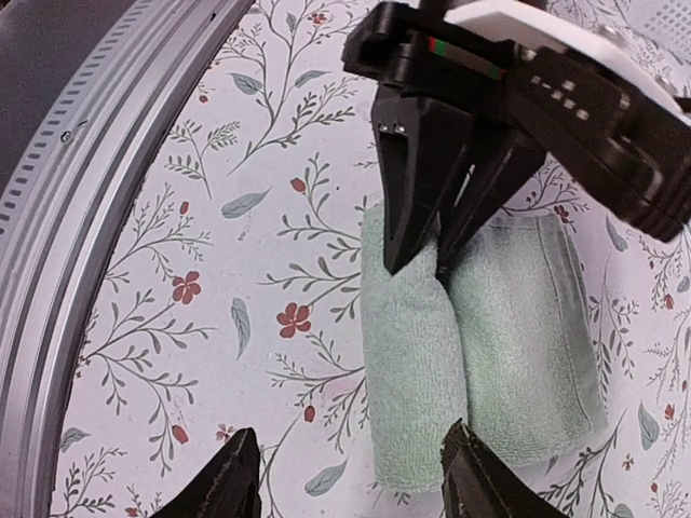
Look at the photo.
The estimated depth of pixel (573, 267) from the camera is 17.0 cm.
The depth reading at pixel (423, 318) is 14.6 cm.
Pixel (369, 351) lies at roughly 15.4 cm from the camera.
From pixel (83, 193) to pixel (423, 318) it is 23.0 cm.
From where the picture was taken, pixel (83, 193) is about 20.5 cm away.
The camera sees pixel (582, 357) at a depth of 15.1 cm.
